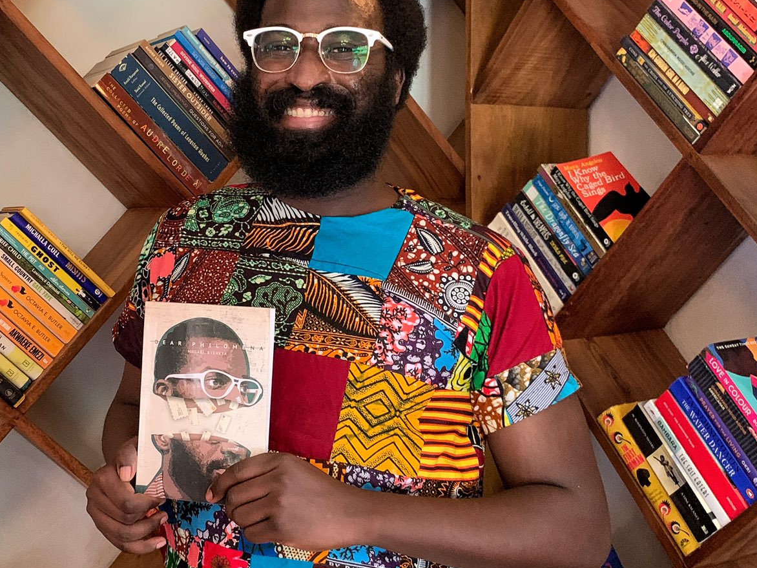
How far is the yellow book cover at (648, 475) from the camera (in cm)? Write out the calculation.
Endpoints: (612, 406), (698, 547)
True size ~ 28.0 cm
Size in the image = sqrt((698 - 612)**2 + (547 - 406)**2) = 165 px
Focal length ~ 930 px
Depth = focal length * true size / size in the image = 930 * 28.0 / 165 = 157.8 cm
